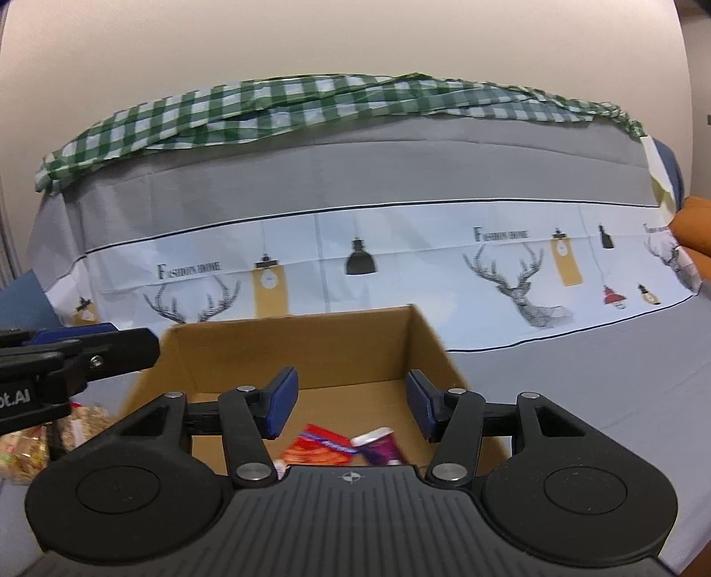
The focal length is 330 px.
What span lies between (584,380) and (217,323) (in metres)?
0.499

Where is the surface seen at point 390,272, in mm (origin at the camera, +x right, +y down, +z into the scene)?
(69, -46, 599)

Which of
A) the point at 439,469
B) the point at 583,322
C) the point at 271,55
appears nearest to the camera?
the point at 439,469

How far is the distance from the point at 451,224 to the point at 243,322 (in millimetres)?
442

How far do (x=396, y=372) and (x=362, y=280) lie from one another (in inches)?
9.26

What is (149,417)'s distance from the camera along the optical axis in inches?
3.01

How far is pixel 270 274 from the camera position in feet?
1.913

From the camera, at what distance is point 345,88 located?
0.549 meters

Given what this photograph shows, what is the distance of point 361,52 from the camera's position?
630mm

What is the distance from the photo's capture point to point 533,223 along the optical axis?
624 millimetres

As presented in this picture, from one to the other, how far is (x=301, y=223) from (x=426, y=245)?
236 millimetres

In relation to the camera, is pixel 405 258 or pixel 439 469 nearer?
pixel 439 469

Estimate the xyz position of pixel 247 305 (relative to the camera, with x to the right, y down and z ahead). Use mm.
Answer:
(-190, 13, 584)

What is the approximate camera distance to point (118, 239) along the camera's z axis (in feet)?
1.715

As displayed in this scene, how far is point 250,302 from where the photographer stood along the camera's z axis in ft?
1.917

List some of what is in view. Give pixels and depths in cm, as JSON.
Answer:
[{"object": "red snack packet", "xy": [318, 448], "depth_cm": 30.4}, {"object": "purple packet", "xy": [380, 446], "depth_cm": 30.3}, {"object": "open cardboard box", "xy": [289, 350], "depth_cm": 36.3}]

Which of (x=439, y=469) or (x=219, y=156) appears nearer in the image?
(x=439, y=469)

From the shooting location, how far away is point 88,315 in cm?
49.7
